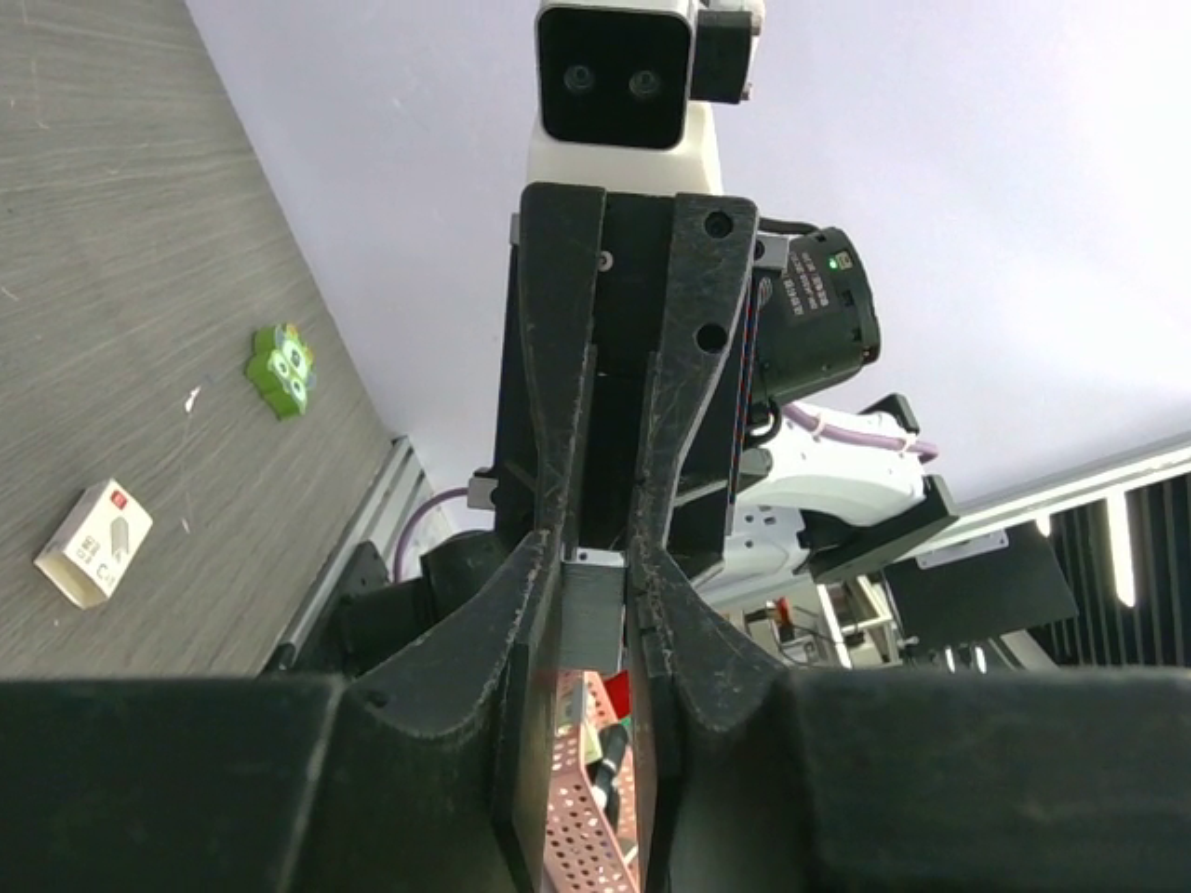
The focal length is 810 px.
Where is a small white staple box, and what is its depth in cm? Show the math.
Location: (90, 549)
Edges: (63, 591), (131, 497)
Apparent size = sqrt((131 - 63)**2 + (591 - 497)**2) = 116 px
Physical size ~ 5.3 cm
Distance from the camera = focal length * physical size / apparent size = 810 * 5.3 / 116 = 37.0 cm
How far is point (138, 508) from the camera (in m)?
0.388
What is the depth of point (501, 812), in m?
0.065
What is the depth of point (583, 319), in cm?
19.9
